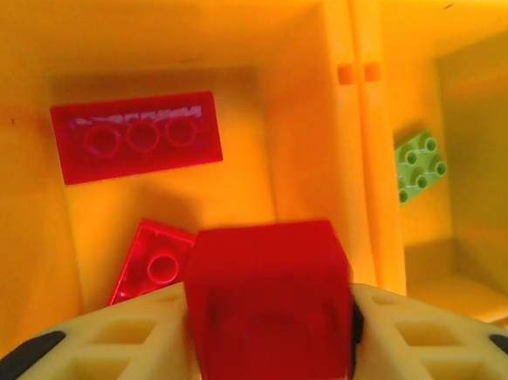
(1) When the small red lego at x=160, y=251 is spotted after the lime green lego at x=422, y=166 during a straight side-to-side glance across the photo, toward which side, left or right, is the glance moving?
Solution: left
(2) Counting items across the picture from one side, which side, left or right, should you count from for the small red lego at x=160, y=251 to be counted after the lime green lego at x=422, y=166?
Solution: right
